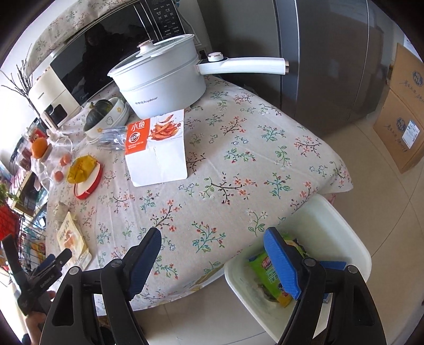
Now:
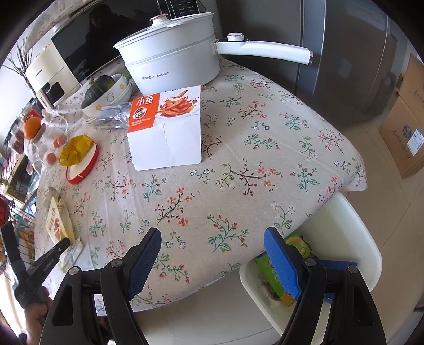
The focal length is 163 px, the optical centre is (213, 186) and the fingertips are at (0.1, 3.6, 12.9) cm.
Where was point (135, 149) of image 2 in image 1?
[133, 168]
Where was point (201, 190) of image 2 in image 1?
[187, 201]
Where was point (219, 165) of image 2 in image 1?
[202, 180]
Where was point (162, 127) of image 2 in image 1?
[153, 149]
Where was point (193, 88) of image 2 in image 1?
[178, 112]
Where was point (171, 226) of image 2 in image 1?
[163, 232]
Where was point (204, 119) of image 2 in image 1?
[190, 138]
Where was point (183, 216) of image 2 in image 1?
[173, 224]
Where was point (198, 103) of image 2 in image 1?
[182, 126]
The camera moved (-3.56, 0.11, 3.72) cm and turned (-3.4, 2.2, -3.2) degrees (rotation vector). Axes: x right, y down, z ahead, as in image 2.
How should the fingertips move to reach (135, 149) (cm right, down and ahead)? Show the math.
Same point in image 1: (133, 168)
Lens distortion: too large to triangulate
Estimated depth ≈ 23.3 cm
Right of the camera ≈ -12.2 cm
Down from the camera ≈ -5.9 cm
Offset = (right, down, depth) − fingertips = (-12.2, -5.9, 23.3) − (0.1, 3.6, 12.9) = (-12.3, -9.5, 10.4) cm
Between the fingers? no
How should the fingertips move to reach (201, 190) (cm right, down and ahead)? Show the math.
Same point in image 1: (187, 201)
Lens distortion: small
Corrected for the turn = (187, 201) rotated by (3.4, -2.2, 3.2) degrees = (180, 190)
Disparity in x = 180 − 201 = -21 px
Pixels from centre = 180 − 213 = -33 px
Depth = (focal length × move right − pixels from centre × move ahead) ÷ disparity = (163 × (-3.56) − (-33) × 3.72) ÷ (-21) = (-580.28 − (-122.76)) ÷ (-21) = -457.52 ÷ (-21) = 21.8 cm
Right of the camera = (x − centre x) × depth ÷ focal length = (201 − 213) × 21.8 ÷ 163 = -1.6 cm
Down from the camera = (y − centre y) × depth ÷ focal length = (190 − 186) × 21.8 ÷ 163 = 0.5 cm
Offset = (right, down, depth) − fingertips = (-1.6, 0.5, 21.8) − (0.1, 3.6, 12.9) = (-1.7, -3.1, 8.9) cm
Between the fingers? no
